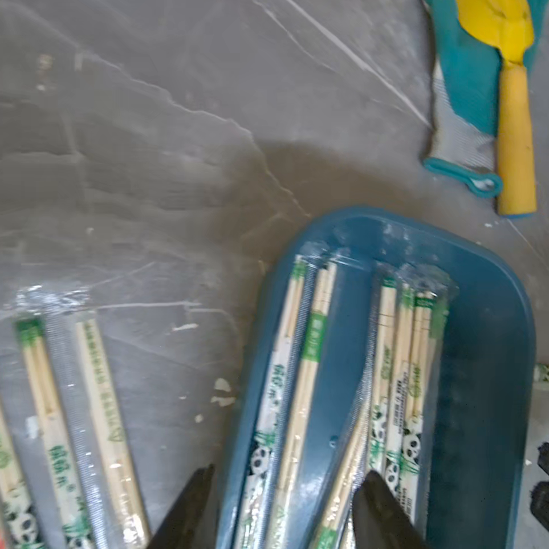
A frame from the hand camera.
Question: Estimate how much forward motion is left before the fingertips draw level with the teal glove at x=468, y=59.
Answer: 0.247 metres

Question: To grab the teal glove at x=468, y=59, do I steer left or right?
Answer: right

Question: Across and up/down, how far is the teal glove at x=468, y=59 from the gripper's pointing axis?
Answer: 0.135 metres to the right, then 0.095 metres up

